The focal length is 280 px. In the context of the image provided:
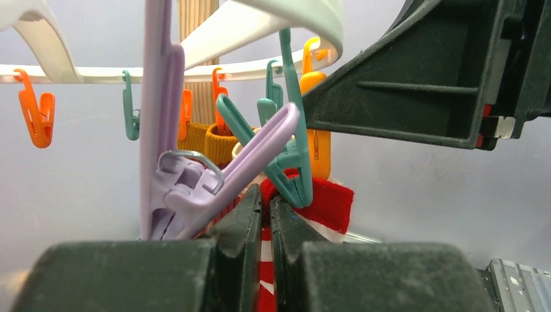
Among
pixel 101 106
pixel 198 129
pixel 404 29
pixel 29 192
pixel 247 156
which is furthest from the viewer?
pixel 101 106

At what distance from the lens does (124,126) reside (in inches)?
23.17

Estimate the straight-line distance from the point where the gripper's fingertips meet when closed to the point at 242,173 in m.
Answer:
0.07

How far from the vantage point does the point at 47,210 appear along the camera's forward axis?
481mm

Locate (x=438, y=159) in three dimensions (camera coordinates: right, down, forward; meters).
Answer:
(0.334, 0.002, 0.552)

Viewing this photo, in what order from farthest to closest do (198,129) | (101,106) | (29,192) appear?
(101,106) > (29,192) > (198,129)

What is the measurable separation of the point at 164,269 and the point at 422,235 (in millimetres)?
721

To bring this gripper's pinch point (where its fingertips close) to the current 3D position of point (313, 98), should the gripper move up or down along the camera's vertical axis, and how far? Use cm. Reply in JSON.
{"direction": "up", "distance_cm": 4.7}

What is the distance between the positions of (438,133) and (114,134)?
600 mm

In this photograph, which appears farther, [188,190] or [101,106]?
[101,106]

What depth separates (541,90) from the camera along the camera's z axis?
0.11m

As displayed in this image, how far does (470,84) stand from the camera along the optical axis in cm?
11.7

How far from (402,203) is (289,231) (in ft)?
2.01

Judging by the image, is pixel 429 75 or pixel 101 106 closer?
pixel 429 75

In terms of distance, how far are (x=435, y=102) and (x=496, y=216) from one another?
1.945ft

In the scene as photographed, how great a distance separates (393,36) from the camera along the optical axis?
124 millimetres

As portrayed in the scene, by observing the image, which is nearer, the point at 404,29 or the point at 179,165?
the point at 179,165

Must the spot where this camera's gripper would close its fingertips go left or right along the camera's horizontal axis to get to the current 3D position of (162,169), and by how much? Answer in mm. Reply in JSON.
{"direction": "left", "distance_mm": 30}

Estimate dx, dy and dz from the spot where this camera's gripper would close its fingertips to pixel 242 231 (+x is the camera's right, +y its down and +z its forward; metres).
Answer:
(-0.006, 0.005, -0.064)

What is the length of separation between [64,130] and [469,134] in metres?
0.58

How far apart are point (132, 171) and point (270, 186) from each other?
0.59 meters

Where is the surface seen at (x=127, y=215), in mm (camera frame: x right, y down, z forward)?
(-325, 128, 632)

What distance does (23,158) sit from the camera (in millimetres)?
440

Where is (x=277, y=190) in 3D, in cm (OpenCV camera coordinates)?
(0.3, 1.4, 12.4)

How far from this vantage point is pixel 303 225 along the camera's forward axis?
0.297ft

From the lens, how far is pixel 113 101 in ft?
1.83

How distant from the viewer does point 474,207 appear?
1.855ft
